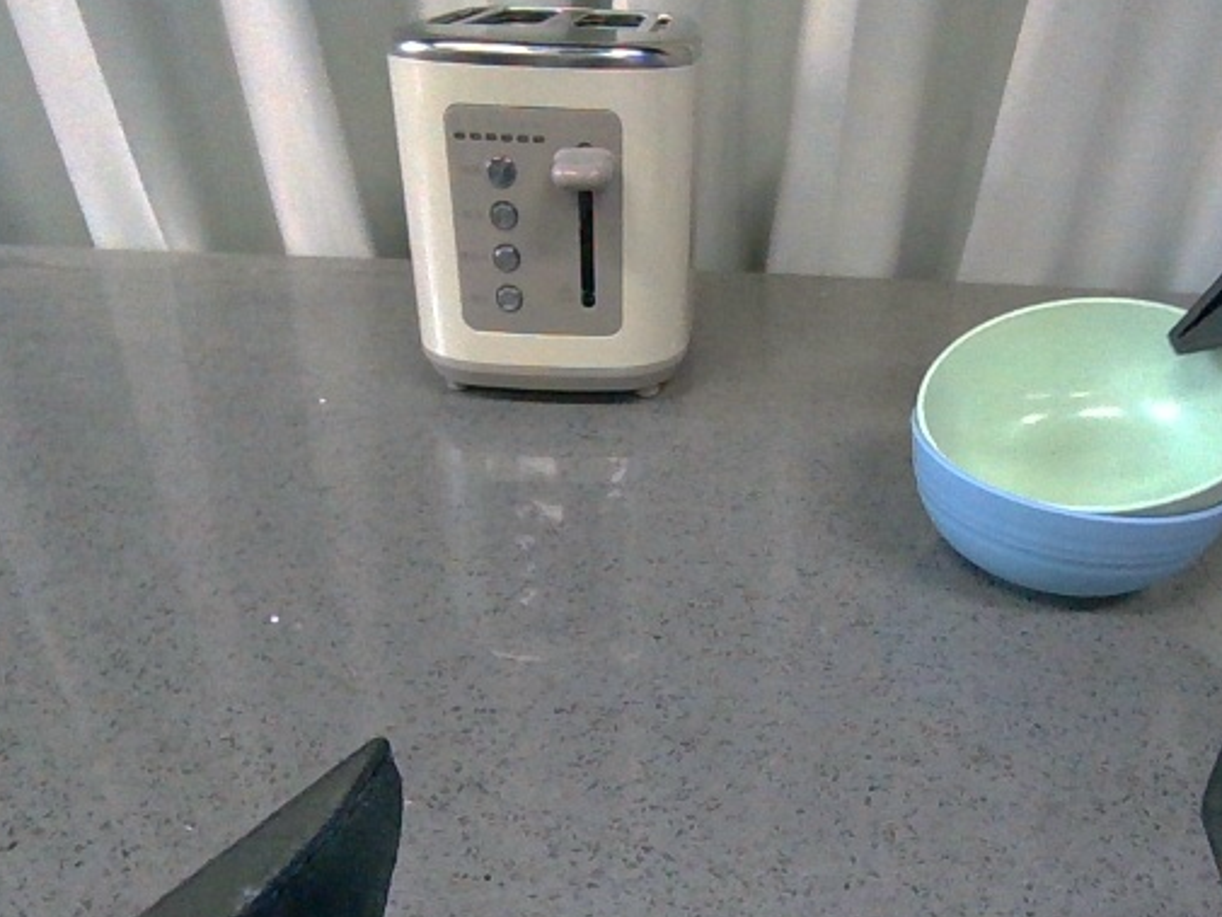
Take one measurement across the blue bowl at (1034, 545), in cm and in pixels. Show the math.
True size ≈ 10.9 cm
Opposite edges: (919, 493), (1207, 545)
Size in the image = √((1207 − 919)² + (545 − 493)²) = 293 px
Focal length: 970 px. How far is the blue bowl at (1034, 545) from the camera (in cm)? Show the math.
Distance from the camera = focal length × true size / size in the image = 970 × 10.9 / 293 = 36.1 cm
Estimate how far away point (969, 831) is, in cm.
28.8
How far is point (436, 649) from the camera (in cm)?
35.1
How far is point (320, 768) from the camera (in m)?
0.299
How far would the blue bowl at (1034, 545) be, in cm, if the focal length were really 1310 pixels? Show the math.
Distance from the camera = focal length × true size / size in the image = 1310 × 10.9 / 293 = 48.7 cm
